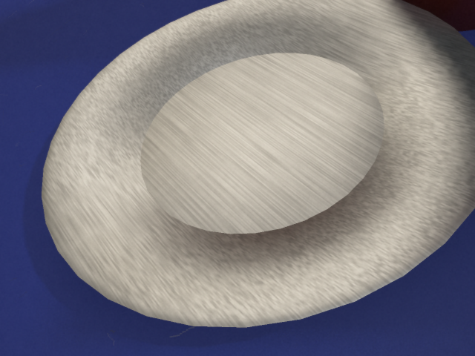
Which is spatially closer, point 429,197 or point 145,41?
point 429,197

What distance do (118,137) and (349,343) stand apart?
16.1 centimetres

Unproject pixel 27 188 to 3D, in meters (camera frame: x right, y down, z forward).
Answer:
(-0.118, 0.006, 0.263)

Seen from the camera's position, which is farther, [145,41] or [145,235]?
[145,41]

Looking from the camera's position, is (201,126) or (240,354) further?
(201,126)

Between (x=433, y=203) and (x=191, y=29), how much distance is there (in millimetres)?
191

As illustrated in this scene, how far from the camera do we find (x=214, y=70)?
28.5 cm

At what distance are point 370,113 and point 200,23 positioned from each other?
131mm

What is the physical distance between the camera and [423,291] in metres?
0.174

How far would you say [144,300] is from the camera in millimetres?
181

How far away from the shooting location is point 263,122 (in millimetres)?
246

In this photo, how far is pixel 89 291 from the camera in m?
0.210

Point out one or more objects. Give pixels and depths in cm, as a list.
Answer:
- plate [266, 159]: 22.9 cm

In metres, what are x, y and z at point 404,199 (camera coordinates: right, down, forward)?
(0.066, 0.009, 0.187)

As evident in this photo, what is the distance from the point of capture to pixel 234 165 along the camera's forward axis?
0.760 feet

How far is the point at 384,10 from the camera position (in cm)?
26.3

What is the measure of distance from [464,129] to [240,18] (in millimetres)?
158

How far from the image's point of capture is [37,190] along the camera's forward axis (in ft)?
0.853
